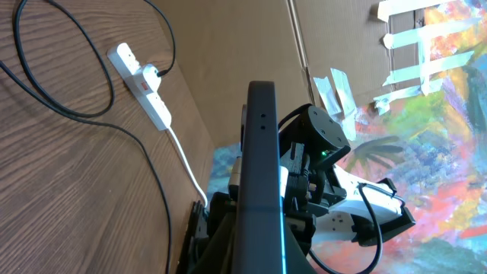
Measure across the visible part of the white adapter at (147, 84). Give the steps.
Real size ≈ 20.1 cm
Edges: (120, 44), (171, 120)
Apparent size = √((171 - 120)² + (120 - 44)²) = 92 px
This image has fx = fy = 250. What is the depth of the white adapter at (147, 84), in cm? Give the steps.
Distance from the camera = focal length × real size / apparent size = 250 × 20.1 / 92 = 54.6 cm
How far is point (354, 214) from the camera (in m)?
0.477
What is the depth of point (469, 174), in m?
1.167
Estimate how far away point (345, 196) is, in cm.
33.5
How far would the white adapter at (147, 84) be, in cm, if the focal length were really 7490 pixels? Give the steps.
Distance from the camera = focal length × real size / apparent size = 7490 × 20.1 / 92 = 1636.4 cm
